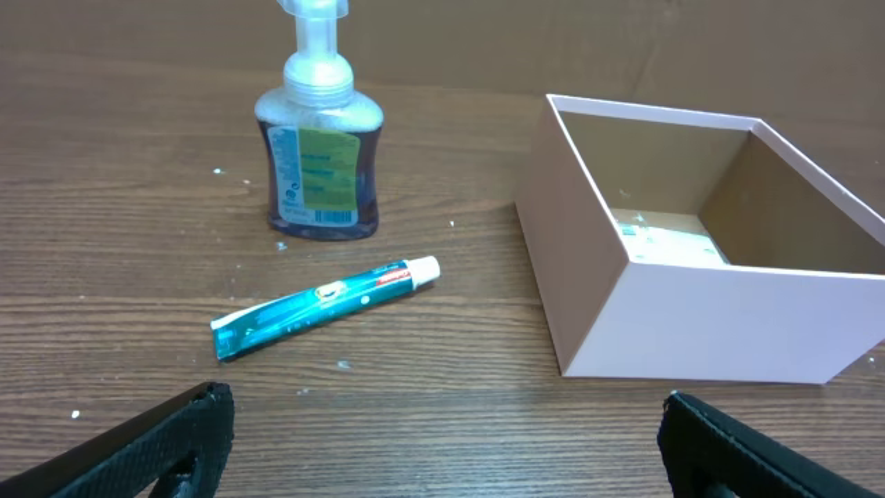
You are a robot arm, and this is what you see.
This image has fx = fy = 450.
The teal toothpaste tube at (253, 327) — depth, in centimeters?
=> 26.5 centimeters
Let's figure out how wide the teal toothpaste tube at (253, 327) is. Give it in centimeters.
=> 2.2 centimeters
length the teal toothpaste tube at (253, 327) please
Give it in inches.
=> 5.7 inches
